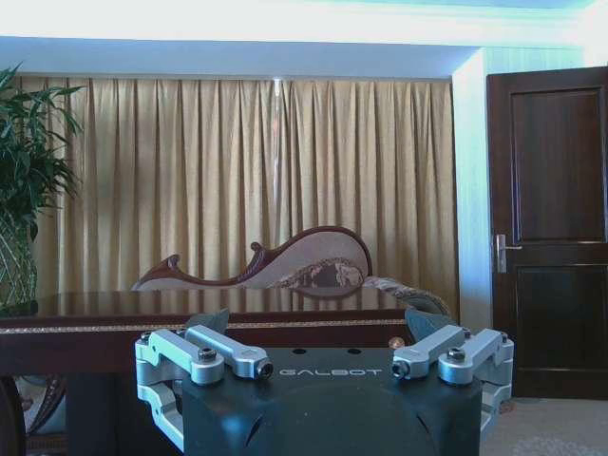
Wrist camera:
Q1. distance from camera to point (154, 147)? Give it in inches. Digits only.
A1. 121.8

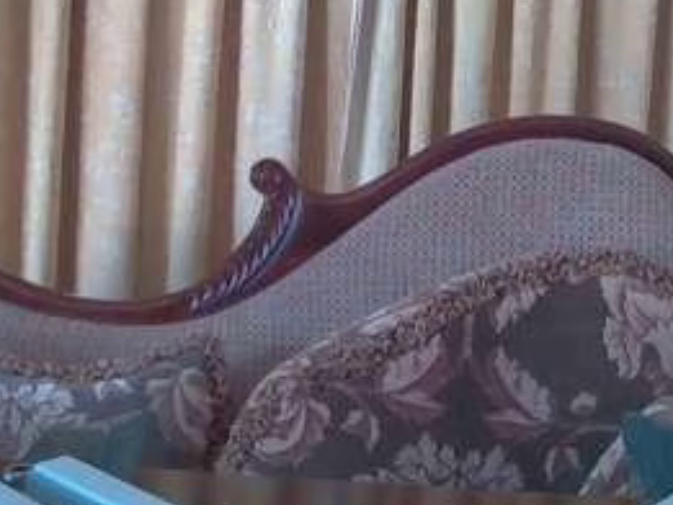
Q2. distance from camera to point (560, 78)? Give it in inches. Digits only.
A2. 90.6

